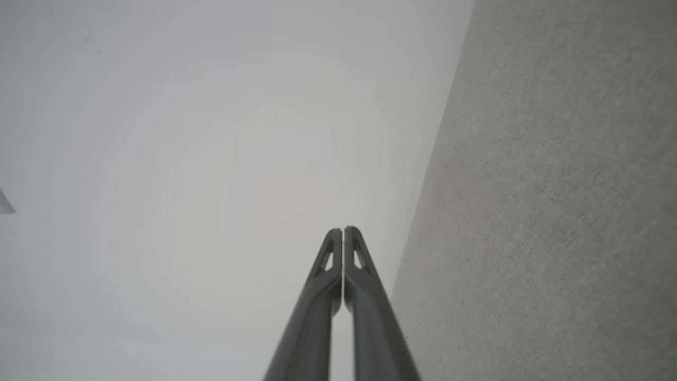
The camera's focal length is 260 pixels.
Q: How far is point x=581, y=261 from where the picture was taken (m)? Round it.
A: approx. 0.14 meters
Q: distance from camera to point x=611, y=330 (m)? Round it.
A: approx. 0.12 meters
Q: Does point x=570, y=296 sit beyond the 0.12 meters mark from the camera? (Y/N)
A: Y
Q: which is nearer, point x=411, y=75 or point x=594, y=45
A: point x=594, y=45
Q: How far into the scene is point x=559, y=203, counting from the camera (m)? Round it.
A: approx. 0.16 meters
